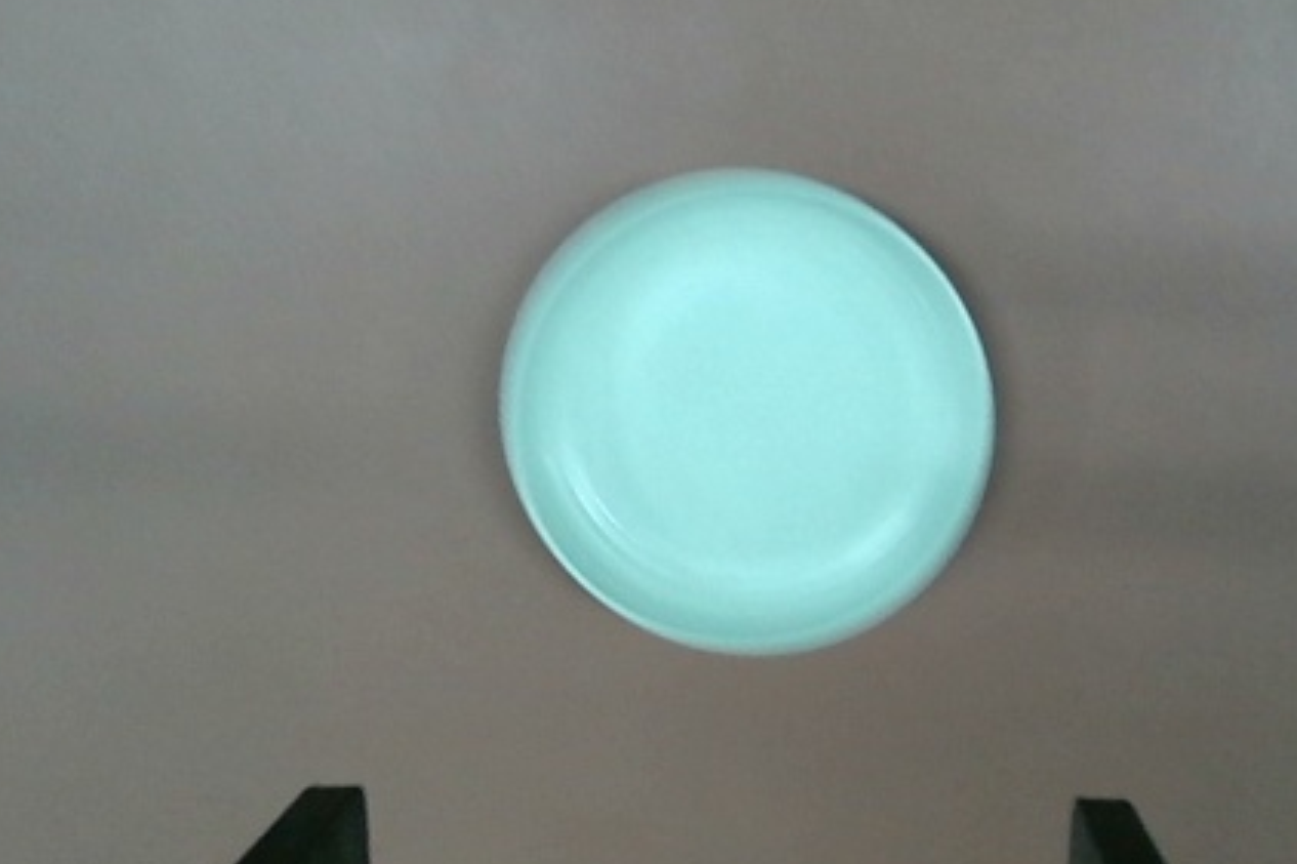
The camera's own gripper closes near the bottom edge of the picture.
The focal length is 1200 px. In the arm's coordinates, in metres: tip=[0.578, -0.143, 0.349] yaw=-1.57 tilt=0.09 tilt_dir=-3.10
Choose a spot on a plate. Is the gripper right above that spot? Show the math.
Plate: at (748, 379)
Where the gripper would land: (769, 404)
Error right in the image: about -0.008 m
Error up in the image: about 0.011 m
Image right, in the arm's axes = (cos(yaw), sin(yaw)) = (cos(-1.57), sin(-1.57)) = (0.001, -1.000)
Image up, in the arm's axes = (-sin(yaw), cos(yaw)) = (1.000, 0.001)
Move = error right * image right + error up * image up = -0.008 * (0.001, -1.000) + 0.011 * (1.000, 0.001) = (0.011, 0.008) m
New position = tip + move = (0.578, -0.143) + (0.011, 0.008) = (0.589, -0.135) m
Length of the move = sqrt(0.011^2 + 0.008^2) = 0.014 m
Lined up (within 0.02 m)? 0.014 < 0.02, so yes
